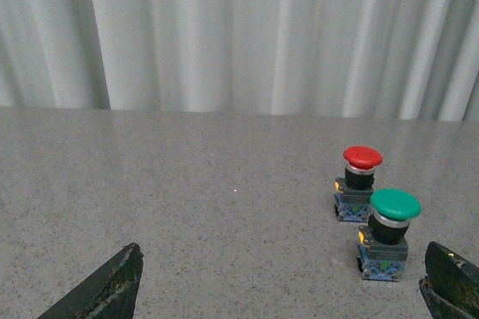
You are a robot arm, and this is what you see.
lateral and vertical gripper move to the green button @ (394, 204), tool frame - 10 cm to the right, 8 cm down
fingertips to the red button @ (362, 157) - 26 cm
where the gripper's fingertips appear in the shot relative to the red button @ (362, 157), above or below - below
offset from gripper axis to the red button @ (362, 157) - 11 cm to the right, 8 cm down
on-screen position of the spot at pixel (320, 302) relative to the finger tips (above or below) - below
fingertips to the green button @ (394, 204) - 19 cm
